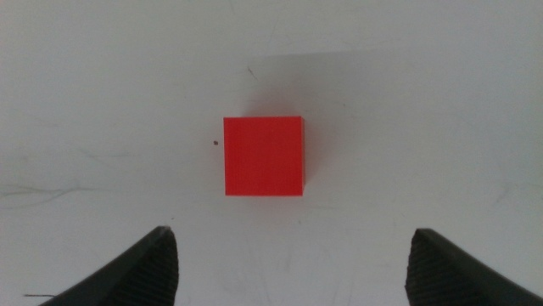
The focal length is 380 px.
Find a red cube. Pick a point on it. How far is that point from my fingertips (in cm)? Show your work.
Where the fingertips would meet: at (292, 254), depth ≈ 11.9 cm
Red cube: at (264, 157), depth ≈ 24.3 cm
Forward = object depth − fingertip depth = 24.3 − 11.9 = 12.4 cm
Right of the fingertips ≈ -1.1 cm
Down from the fingertips ≈ -2.8 cm
Total distance = √(forward² + right² + down²) = √(12.4² + (-1.1)² + (-2.8)²) = 12.8 cm
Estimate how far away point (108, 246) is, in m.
0.312
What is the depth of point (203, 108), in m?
0.296
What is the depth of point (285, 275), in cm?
29.9
